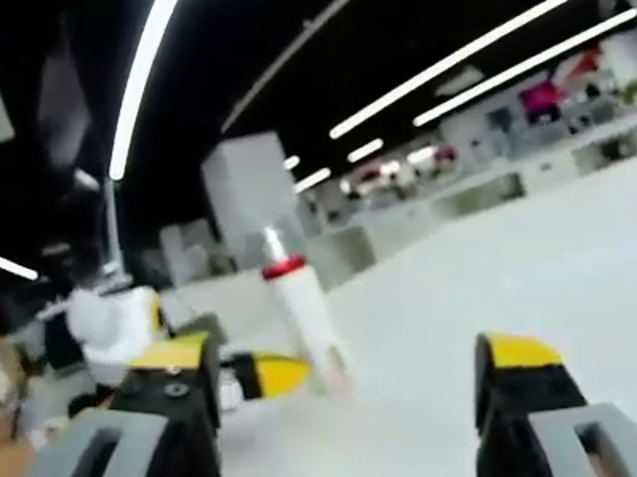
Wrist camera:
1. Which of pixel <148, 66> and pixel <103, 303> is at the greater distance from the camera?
Pixel <148, 66>.
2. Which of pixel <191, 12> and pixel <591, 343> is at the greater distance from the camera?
Pixel <191, 12>.
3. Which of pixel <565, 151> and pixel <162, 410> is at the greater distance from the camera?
Pixel <565, 151>.
